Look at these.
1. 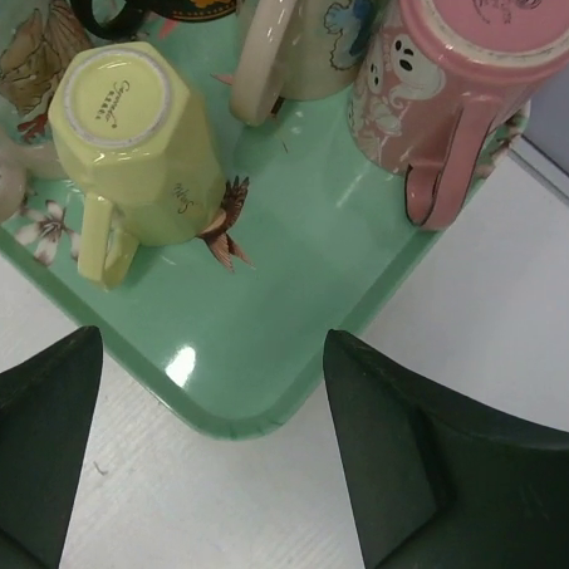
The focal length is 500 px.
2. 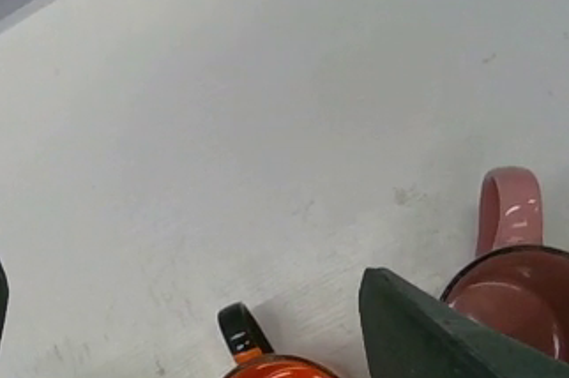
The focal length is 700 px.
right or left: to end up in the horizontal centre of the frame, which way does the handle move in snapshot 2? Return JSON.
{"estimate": "left"}
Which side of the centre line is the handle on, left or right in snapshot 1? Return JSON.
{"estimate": "right"}
